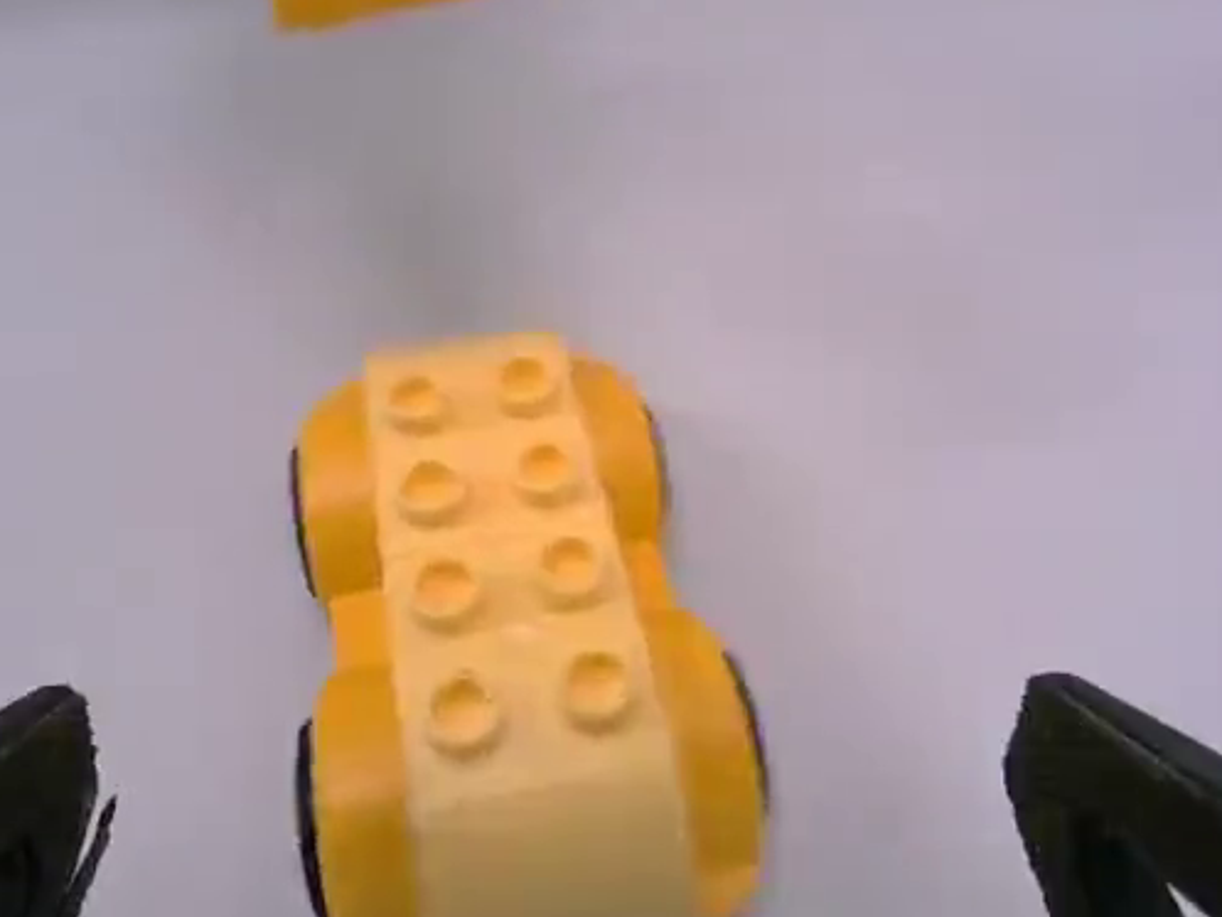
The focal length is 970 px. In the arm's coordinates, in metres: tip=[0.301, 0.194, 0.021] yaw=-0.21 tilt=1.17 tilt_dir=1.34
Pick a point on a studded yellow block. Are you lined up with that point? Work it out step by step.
Studded yellow block: pixel (556, 807)
Spot straight below the gripper: (552, 813)
Gap right in the picture ≈ 0.000 m
Gap up in the picture ≈ 0.001 m
Picture right, in the arm's axes = (cos(yaw), sin(yaw)) = (cos(-0.21), sin(-0.21)) = (0.978, -0.208)
Picture up, in the arm's axes = (-sin(yaw), cos(yaw)) = (0.208, 0.978)
Move = gap right × picture right + gap up × picture up = 0.000 × (0.978, -0.208) + 0.001 × (0.208, 0.978) = (0.000, 0.001) m
Goal = tip + move = (0.301, 0.194) + (0.000, 0.001) = (0.301, 0.195) m
Distance to move = √(0.000² + 0.001²) = 0.001 m
Lined up (within 0.02 m)? 0.001 < 0.02, so yes
